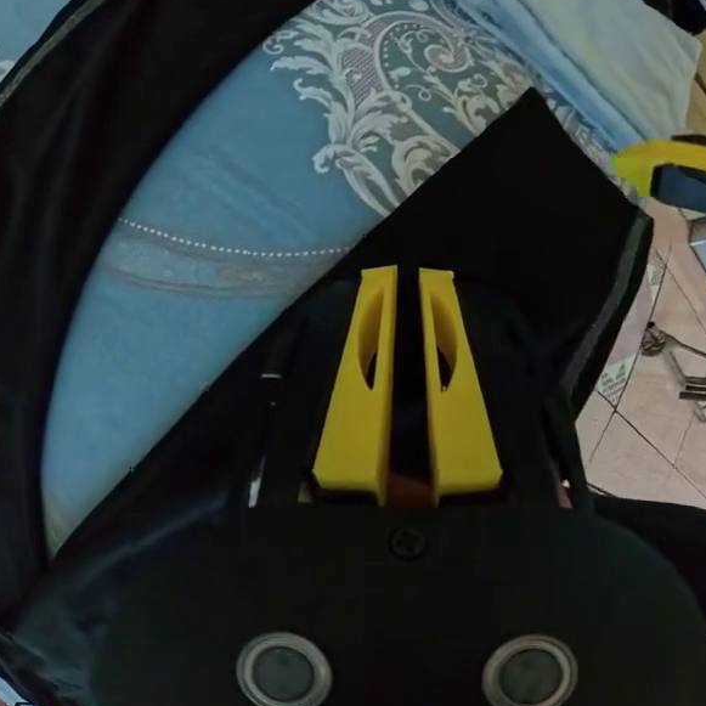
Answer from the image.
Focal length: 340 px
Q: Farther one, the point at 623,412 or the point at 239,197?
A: the point at 623,412
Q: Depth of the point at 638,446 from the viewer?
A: 0.98 metres
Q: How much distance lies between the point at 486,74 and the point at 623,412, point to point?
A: 1.21 metres
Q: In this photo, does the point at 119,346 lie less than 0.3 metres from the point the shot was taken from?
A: yes
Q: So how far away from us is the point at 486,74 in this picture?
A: 0.19 metres
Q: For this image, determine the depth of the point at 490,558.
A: 0.05 metres
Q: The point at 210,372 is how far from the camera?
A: 0.18 metres
